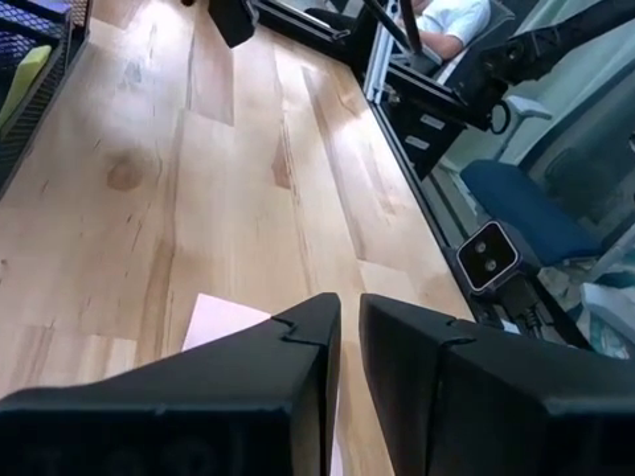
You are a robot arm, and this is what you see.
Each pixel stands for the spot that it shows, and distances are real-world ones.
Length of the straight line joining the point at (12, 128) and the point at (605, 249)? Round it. ~189 centimeters
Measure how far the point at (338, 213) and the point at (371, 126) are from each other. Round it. Looks like 21 centimeters.
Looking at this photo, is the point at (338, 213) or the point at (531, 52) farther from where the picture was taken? the point at (531, 52)
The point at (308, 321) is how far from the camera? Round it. 8 centimeters, roughly.
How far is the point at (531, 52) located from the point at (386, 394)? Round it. About 71 centimeters.
